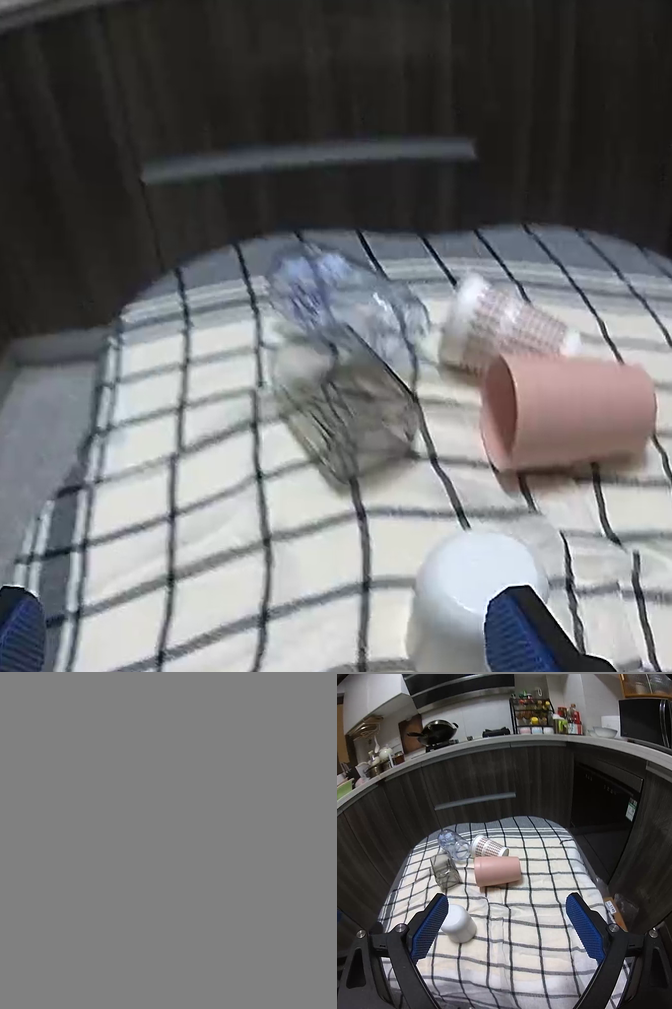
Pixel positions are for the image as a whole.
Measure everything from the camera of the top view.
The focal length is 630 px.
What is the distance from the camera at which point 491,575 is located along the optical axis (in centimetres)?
25.2

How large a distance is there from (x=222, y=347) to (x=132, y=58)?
674mm

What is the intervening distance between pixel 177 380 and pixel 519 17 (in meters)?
0.831

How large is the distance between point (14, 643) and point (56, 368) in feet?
4.428

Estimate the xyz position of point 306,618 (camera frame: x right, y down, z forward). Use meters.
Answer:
(-0.014, 0.150, 0.308)

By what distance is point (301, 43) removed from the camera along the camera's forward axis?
934mm

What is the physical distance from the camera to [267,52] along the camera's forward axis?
93.9 centimetres

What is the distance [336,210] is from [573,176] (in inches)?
17.50

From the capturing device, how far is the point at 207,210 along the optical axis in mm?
1105

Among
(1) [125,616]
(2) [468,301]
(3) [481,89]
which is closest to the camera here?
(1) [125,616]

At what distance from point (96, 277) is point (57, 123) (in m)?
0.329

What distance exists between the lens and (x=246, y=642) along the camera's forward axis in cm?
29.7

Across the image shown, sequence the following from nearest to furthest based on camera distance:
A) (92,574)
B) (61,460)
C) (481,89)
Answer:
(92,574)
(481,89)
(61,460)

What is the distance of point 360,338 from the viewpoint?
42.9 centimetres

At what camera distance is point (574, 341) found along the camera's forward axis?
41.9cm

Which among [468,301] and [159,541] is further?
[468,301]

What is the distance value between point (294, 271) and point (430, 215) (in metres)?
0.697

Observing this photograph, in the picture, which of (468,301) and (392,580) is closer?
(392,580)

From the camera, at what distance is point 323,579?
329 mm

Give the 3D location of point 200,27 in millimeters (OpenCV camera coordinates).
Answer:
(-202, -505, 906)

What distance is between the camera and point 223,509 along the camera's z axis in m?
0.373

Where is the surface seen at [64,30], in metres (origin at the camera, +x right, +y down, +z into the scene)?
(-0.427, -0.525, 0.879)

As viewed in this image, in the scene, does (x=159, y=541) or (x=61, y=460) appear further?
(x=61, y=460)
